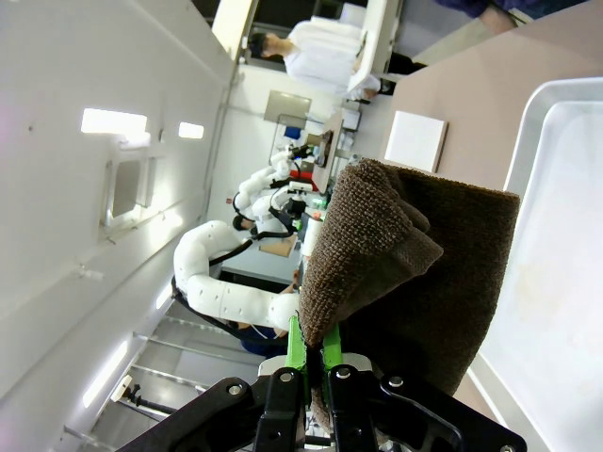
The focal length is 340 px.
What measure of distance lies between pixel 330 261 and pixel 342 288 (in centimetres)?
1.1

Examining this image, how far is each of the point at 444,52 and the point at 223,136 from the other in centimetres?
452.3

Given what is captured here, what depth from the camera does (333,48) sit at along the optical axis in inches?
82.86

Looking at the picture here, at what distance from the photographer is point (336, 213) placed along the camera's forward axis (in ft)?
0.398

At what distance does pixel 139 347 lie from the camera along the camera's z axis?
12.305ft

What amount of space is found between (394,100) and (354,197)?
40.95 inches

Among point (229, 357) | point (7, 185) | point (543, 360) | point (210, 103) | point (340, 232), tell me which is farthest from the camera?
point (210, 103)

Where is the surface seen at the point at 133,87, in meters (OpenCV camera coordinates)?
(-1.491, -1.300, 2.605)

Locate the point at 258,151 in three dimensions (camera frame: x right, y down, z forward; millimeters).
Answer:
(-786, -1511, 6144)

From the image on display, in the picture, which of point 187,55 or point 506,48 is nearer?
point 506,48

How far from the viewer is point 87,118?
205.5 centimetres

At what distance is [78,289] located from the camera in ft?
7.589

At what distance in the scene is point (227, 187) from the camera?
20.192 ft

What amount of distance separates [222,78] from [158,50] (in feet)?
8.530

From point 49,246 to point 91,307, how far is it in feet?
2.851

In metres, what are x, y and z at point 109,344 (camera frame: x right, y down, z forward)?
(-1.947, 1.122, 2.994)

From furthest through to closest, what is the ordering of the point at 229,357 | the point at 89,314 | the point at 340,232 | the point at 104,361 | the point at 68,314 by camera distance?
the point at 229,357 → the point at 104,361 → the point at 89,314 → the point at 68,314 → the point at 340,232

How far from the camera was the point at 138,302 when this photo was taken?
3.676 metres

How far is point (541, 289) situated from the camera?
304 millimetres

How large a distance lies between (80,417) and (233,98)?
5.619 meters

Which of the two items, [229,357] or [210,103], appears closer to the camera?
[229,357]

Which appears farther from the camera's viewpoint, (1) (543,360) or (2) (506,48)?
(2) (506,48)

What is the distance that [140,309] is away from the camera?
3777 mm
